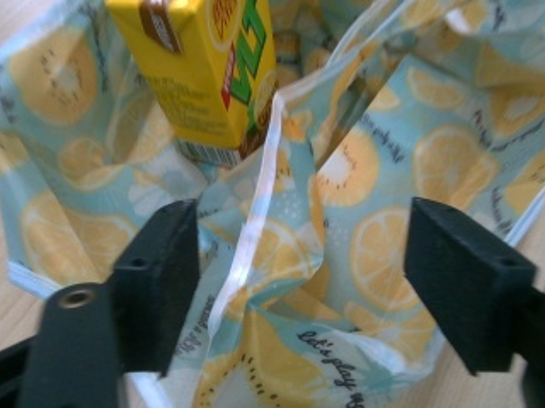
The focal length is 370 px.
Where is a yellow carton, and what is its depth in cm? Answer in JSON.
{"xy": [200, 43], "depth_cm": 14.2}
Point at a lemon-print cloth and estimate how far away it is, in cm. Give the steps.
Pixel: (421, 113)
Edge pixels: (0, 203), (542, 203)
Apparent size = 542 - 0 = 542 px
Physical size ≈ 26.1 cm
Distance from the camera = focal length * physical size / apparent size = 370 * 26.1 / 542 = 17.8 cm
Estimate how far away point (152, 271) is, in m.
0.07
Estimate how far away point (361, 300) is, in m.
0.17
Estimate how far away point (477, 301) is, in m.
0.07
